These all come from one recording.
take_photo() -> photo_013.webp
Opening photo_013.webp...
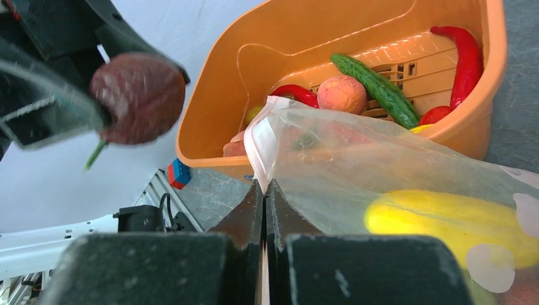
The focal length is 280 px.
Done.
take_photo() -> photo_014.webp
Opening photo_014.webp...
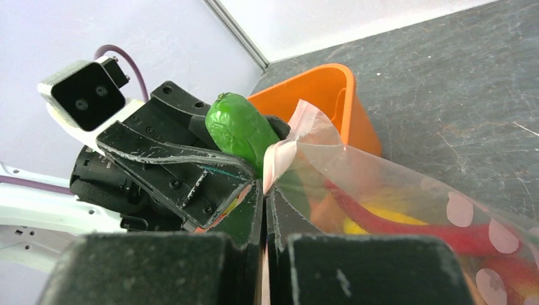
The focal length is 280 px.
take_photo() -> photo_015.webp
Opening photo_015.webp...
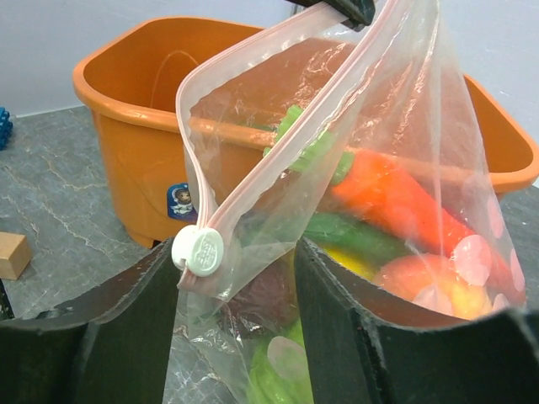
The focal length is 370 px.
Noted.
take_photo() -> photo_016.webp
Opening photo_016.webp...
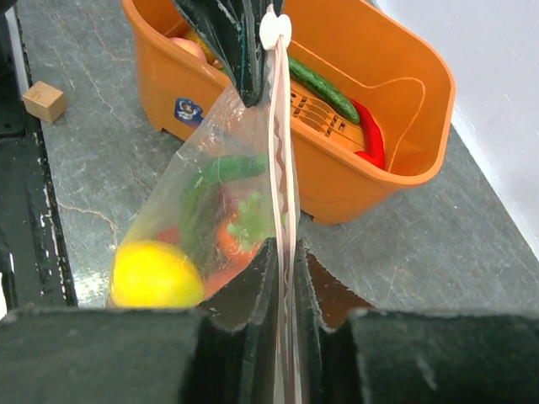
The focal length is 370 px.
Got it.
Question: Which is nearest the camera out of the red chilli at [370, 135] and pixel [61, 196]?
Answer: pixel [61, 196]

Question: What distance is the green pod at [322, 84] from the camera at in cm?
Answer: about 57.2 centimeters

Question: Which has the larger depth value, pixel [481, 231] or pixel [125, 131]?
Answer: pixel [481, 231]

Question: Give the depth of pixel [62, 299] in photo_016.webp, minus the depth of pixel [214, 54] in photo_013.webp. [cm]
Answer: -9.5 centimeters

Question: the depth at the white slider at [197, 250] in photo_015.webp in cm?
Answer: about 11.8 centimeters

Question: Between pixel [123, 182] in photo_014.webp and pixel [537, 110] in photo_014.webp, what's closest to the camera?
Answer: pixel [123, 182] in photo_014.webp

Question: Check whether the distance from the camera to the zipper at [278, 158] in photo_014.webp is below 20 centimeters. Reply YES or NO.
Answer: YES

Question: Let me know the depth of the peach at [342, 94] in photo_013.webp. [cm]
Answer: about 36.2 centimeters

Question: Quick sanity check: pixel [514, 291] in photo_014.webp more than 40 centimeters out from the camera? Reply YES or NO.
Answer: NO

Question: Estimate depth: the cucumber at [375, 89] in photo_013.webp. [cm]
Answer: about 35.8 centimeters

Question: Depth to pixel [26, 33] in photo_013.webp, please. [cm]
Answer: about 18.5 centimeters

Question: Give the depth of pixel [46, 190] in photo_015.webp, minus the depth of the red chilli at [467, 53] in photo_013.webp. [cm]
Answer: 9.5 centimeters

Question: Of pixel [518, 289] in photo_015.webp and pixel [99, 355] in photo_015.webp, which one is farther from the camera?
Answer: pixel [518, 289] in photo_015.webp

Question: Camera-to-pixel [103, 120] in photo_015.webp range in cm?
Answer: about 26.4 centimeters

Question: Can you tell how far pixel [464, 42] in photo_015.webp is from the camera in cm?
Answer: about 64.4 centimeters

